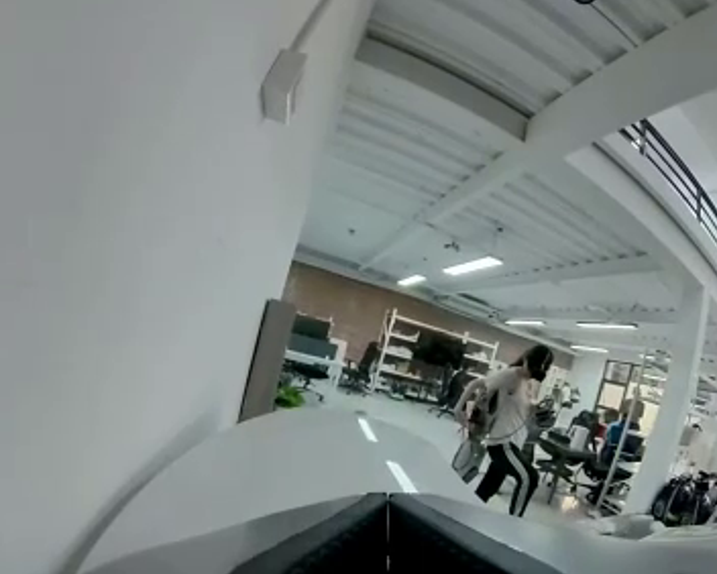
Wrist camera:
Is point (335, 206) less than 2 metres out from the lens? No
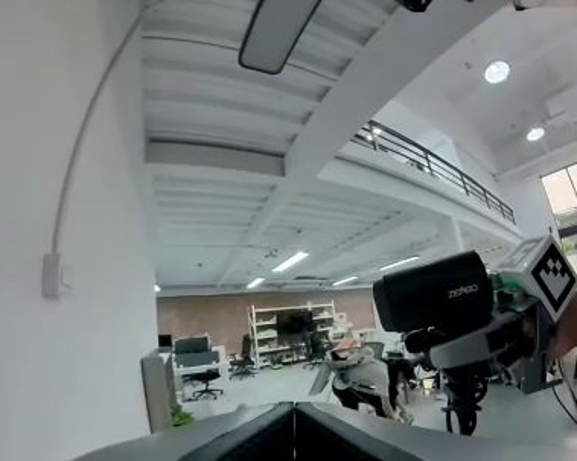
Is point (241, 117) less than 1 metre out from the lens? No
